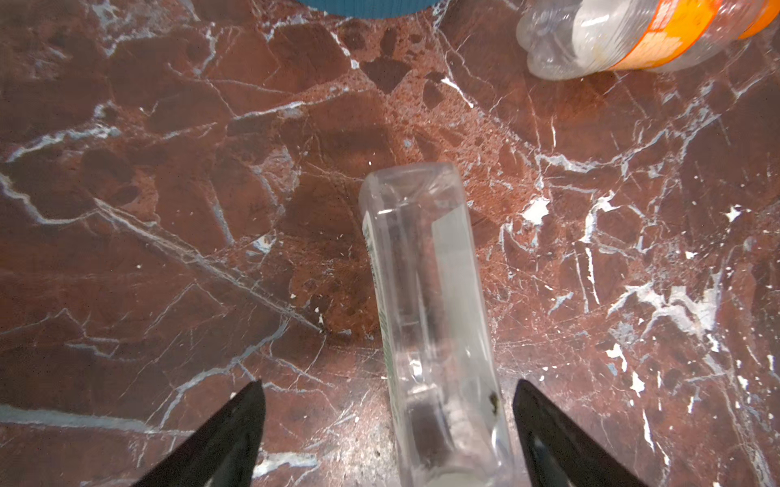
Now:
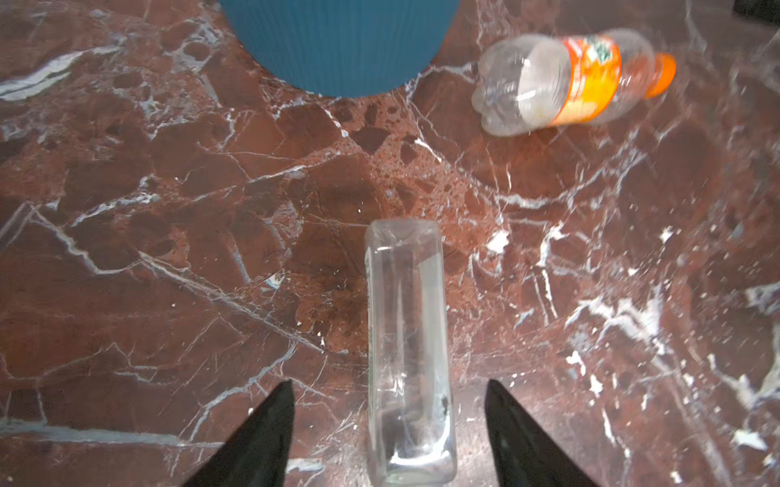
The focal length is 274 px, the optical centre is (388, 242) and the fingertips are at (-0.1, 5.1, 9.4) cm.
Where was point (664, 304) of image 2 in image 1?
[723, 294]
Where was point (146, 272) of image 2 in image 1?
[103, 225]
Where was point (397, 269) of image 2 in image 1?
[407, 233]
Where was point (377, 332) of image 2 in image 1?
[388, 309]
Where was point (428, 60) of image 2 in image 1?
out of view
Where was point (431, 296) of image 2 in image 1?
[457, 263]
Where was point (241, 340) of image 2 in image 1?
[222, 313]
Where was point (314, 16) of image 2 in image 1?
out of view
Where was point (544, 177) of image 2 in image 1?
[595, 135]
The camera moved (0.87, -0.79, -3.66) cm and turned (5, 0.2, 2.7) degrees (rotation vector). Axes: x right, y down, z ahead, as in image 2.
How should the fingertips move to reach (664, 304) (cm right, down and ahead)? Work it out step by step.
In image 1: (723, 294)
Lens distortion: small
Without the rotation = (723, 294) rotated by (-5, -0.2, -2.7) degrees = (729, 303)
Parallax in x = 729 - 664 = 65 px
Pixels from centre = 729 - 388 = 341 px
Depth = (focal length · move right - pixels from centre · move ahead) / parallax = (274 · 0.87 - 341 · (-3.66)) / 65 = (238.38 - (-1248.06)) / 65 = 1486.44 / 65 = 22.9 cm
Right of the camera ≈ 23.2 cm
Down from the camera ≈ 4.8 cm
From the fingertips = (right, down, depth) - fingertips = (23.2, 4.8, 22.9) - (-0.1, 5.1, 9.4) = (23.3, -0.3, 13.5) cm
If I closed now, would that point be between the fingertips? no
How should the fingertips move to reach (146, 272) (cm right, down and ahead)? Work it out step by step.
In image 1: (103, 225)
Lens distortion: small
Without the rotation = (103, 225) rotated by (-5, -0.2, -2.7) degrees = (101, 262)
Parallax in x = 101 - 146 = -45 px
Pixels from centre = 101 - 388 = -287 px
Depth = (focal length · move right - pixels from centre · move ahead) / parallax = (274 · 0.87 - (-287) · (-3.66)) / (-45) = (238.38 - 1050.42) / (-45) = -812.04 / (-45) = 18.0 cm
Right of the camera = (x - centre x) · depth / focal length = (146 - 388) · 18.0 / 274 = -15.9 cm
Down from the camera = (y - centre y) · depth / focal length = (272 - 242) · 18.0 / 274 = 2.0 cm
From the fingertips = (right, down, depth) - fingertips = (-15.9, 2.0, 18.0) - (-0.1, 5.1, 9.4) = (-15.8, -3.1, 8.6) cm
If I closed now, would that point be between the fingertips? no
